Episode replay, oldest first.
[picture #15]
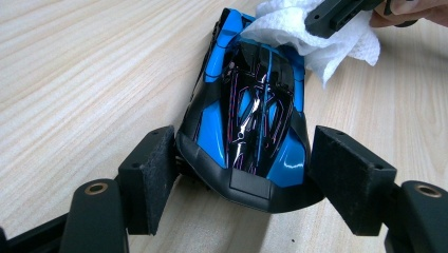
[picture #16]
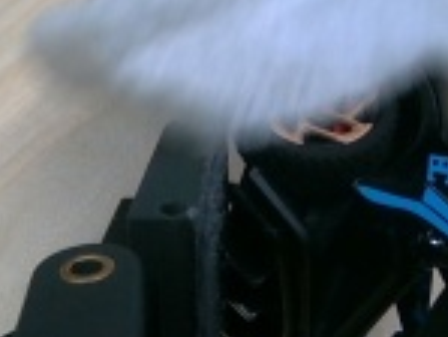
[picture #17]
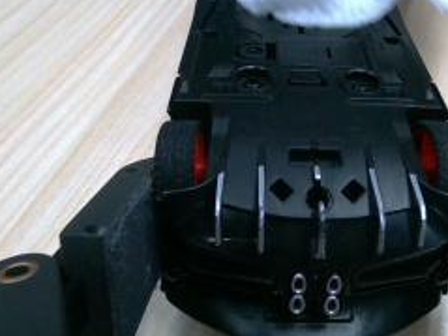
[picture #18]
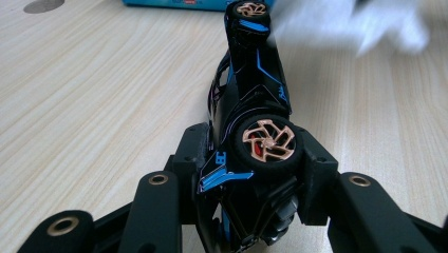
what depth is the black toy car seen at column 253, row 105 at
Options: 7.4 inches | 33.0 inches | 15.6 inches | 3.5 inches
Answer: 3.5 inches
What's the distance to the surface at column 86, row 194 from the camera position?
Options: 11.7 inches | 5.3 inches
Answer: 5.3 inches
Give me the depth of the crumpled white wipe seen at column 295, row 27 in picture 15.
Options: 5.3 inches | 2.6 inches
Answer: 5.3 inches
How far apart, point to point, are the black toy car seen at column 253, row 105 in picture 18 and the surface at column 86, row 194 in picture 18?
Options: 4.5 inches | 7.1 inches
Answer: 4.5 inches
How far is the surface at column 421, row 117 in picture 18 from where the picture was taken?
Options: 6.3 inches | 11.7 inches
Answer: 6.3 inches
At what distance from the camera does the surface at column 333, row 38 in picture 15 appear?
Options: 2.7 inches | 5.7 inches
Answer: 5.7 inches
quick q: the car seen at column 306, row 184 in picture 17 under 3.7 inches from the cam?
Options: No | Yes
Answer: Yes
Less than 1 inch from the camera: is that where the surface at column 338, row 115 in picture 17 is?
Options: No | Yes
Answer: No
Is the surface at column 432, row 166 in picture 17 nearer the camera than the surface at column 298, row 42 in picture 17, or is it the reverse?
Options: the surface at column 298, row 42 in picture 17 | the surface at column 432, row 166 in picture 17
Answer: the surface at column 432, row 166 in picture 17
